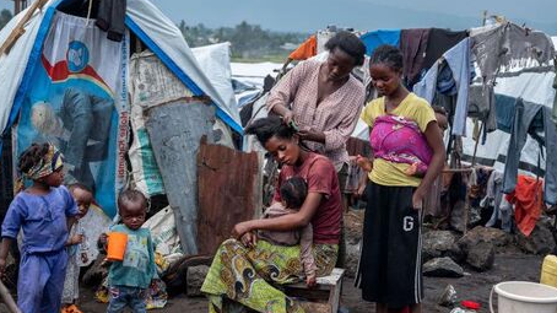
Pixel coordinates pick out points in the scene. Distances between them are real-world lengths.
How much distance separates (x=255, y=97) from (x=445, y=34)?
568 centimetres

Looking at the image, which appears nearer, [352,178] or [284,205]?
[284,205]

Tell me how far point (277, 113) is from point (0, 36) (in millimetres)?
3684

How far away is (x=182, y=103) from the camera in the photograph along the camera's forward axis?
713 cm

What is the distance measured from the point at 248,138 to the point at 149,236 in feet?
14.5

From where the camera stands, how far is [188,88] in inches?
283

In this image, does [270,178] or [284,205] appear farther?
[270,178]

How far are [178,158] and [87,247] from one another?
112cm

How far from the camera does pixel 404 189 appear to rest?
4613 millimetres

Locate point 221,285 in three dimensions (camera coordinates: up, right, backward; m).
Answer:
(-0.81, -0.36, -4.81)

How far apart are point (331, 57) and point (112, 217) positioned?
3.04 metres

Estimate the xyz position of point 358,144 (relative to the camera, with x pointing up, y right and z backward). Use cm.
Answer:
(17, 110, -1041)

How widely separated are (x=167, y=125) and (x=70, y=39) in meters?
1.14

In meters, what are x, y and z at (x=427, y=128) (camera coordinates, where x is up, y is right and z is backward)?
(0.17, 0.89, -4.52)

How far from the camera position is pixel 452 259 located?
7657 millimetres

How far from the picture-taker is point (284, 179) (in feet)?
16.2

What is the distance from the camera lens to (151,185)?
690 centimetres

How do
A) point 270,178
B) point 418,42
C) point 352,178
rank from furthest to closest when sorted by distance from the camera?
point 418,42 > point 270,178 > point 352,178

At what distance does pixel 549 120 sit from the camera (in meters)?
8.48

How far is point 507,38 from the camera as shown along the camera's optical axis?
8.13m

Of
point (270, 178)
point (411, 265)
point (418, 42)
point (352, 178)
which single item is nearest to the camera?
point (411, 265)

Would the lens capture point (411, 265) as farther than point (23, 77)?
No

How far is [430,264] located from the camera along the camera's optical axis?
23.9 feet
